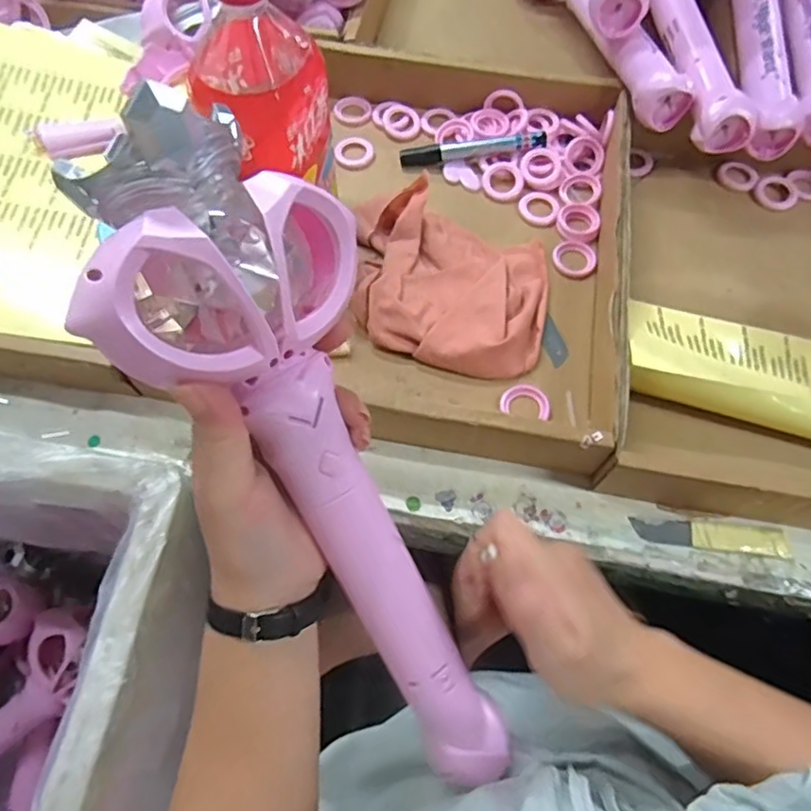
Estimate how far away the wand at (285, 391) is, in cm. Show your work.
Edge pixels: (53, 181), (503, 720)
Actual size ≈ 32.1 cm
Apparent size = √((503 − 53)² + (720 − 181)²) = 702 px
Focal length ≈ 620 px
Depth = focal length × actual size ÷ apparent size = 620 × 32.1 ÷ 702 = 28.4 cm
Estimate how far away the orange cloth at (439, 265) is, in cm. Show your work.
Edge pixels: (424, 174), (426, 364)
Actual size ≈ 15.6 cm
Apparent size = √((426 − 424)² + (364 − 174)²) = 190 px
Depth = focal length × actual size ÷ apparent size = 620 × 15.6 ÷ 190 = 50.9 cm
